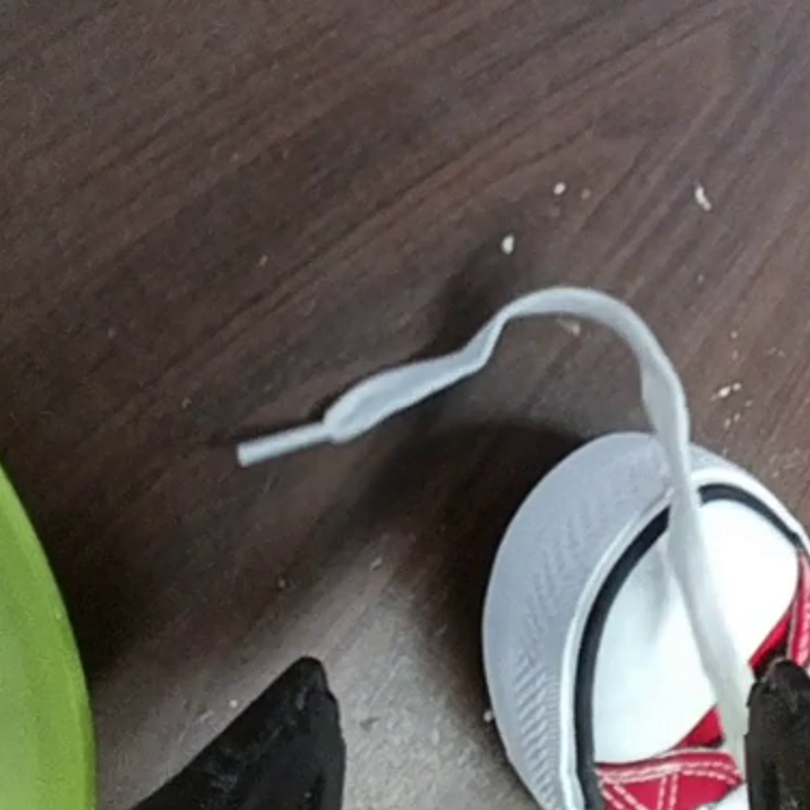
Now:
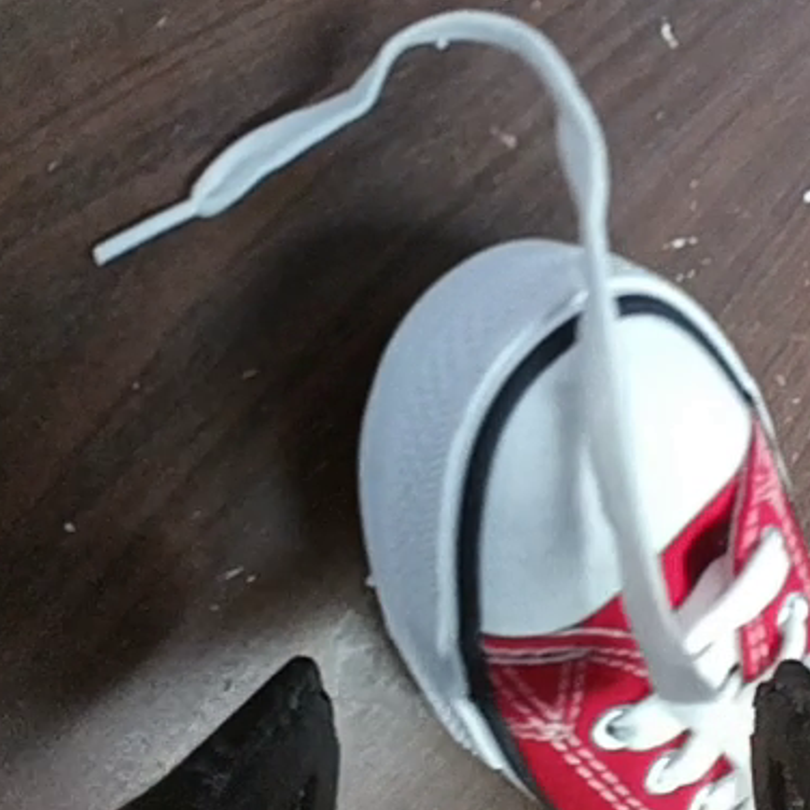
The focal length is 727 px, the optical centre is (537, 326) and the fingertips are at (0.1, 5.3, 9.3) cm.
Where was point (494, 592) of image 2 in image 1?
[605, 731]
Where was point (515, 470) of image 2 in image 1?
[620, 639]
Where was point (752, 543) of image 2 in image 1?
[806, 661]
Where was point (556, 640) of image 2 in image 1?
[656, 761]
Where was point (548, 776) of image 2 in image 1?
out of view
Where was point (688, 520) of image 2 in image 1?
[755, 649]
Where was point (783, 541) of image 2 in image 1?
out of view
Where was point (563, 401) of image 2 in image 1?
[655, 580]
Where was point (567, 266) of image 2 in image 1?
[651, 465]
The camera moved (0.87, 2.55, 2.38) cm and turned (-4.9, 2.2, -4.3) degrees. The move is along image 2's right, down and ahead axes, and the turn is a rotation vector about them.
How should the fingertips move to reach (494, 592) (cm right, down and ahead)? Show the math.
Same point in image 1: (605, 731)
Lens distortion: too large to triangulate
Depth ≈ 10.0 cm
Right of the camera = (x - centre x) * depth / focal length = (494 - 537) * 10.0 / 727 = -0.6 cm
Down from the camera = (y - centre y) * depth / focal length = (592 - 326) * 10.0 / 727 = 3.7 cm
Offset = (right, down, depth) - fingertips = (-0.6, 3.7, 10.0) - (0.1, 5.3, 9.3) = (-0.7, -1.6, 0.7) cm
Between the fingers? maybe
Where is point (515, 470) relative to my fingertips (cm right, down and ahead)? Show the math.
Same point in image 1: (620, 639)
Lens distortion: too large to triangulate
Depth ≈ 9.9 cm
Right of the camera = (x - centre x) * depth / focal length = (515 - 537) * 9.9 / 727 = -0.3 cm
Down from the camera = (y - centre y) * depth / focal length = (470 - 326) * 9.9 / 727 = 2.0 cm
Offset = (right, down, depth) - fingertips = (-0.3, 2.0, 9.9) - (0.1, 5.3, 9.3) = (-0.4, -3.3, 0.6) cm
Between the fingers? no
